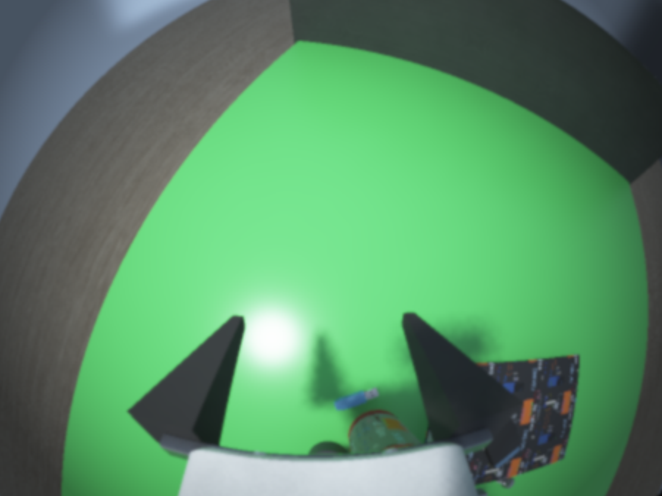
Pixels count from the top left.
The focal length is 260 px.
<question>Find the distance between the spot at (341, 301) and the plug at (355, 399). (Unit: m) Roughly is fine.</question>
<answer>It comes to 0.09 m.</answer>
<question>Need depth of the plug at (355, 399) from the camera. (Unit: m) Roughly is fine.</question>
<answer>That's 0.20 m.</answer>
<question>How far are the book at (536, 417) and the spot at (176, 93) from each other (m)? Roughly is fine.</question>
<answer>Roughly 2.68 m.</answer>
<question>At what distance from the camera does the spot at (185, 109) appear (m)? Roughly is fine.</question>
<answer>1.63 m, roughly.</answer>
<question>Tell me how far into the scene the book at (536, 417) sits, measured from the camera. (Unit: m) Roughly is fine.</question>
<answer>It's about 0.18 m away.</answer>
